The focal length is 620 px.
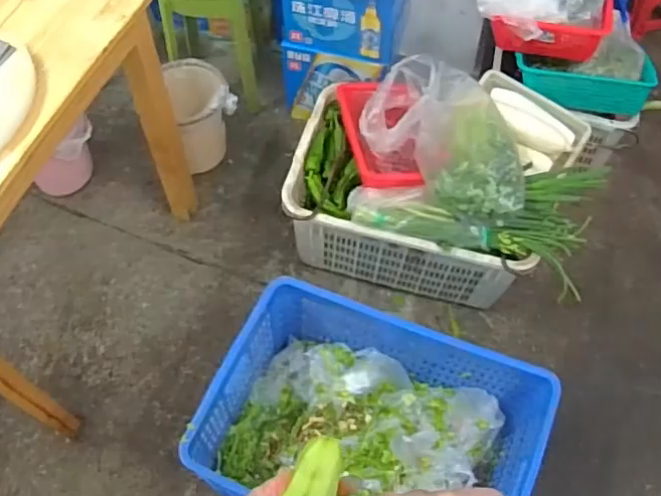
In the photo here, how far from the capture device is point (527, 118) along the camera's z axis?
1.351 m

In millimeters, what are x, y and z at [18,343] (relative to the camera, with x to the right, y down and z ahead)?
(-704, 241, 1288)

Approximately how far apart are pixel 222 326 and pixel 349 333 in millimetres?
342

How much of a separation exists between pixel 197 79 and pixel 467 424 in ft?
3.381

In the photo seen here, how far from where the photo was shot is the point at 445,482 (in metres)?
1.141

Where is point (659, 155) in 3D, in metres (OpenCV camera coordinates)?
(1.056, -0.250, 1.760)

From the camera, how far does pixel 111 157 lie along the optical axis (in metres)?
1.587

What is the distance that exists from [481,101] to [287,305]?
57.0 centimetres

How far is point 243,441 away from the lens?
1.147 m

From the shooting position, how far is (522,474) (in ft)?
3.453

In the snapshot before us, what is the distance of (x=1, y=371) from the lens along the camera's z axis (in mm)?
893

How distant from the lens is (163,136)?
124.5 cm

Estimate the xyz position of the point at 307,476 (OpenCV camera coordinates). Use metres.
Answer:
(-0.013, 0.163, 0.420)

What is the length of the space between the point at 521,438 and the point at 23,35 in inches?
46.62

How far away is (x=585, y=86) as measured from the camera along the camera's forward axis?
1410 mm

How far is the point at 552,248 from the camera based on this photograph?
49.26 inches
